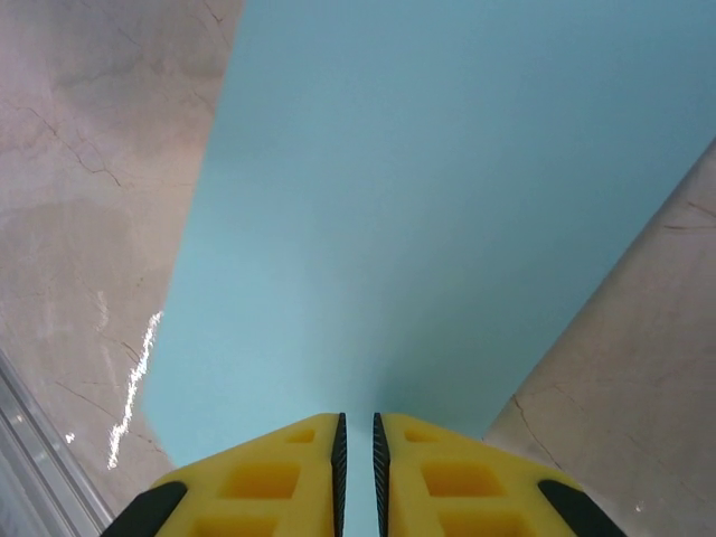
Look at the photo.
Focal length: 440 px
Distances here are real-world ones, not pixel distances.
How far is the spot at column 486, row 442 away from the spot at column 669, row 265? As the crow flies, the spot at column 486, row 442 to the spot at column 669, row 265 is 5.4 centimeters.
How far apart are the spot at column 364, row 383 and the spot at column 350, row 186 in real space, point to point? The distance separating the spot at column 364, row 383 and the spot at column 350, row 186 is roughly 5.1 centimeters.
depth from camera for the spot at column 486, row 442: Seen from the camera, the spot at column 486, row 442 lies at a depth of 10.2 centimeters.
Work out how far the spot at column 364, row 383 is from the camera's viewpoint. The z-distance from the camera to the spot at column 364, row 383 is 11.6 centimeters.
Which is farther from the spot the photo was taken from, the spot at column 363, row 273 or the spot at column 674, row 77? Of the pair the spot at column 363, row 273 and the spot at column 674, row 77, the one farther out is the spot at column 363, row 273.
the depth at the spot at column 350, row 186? The camera's distance to the spot at column 350, row 186 comes out to 11.0 centimeters.
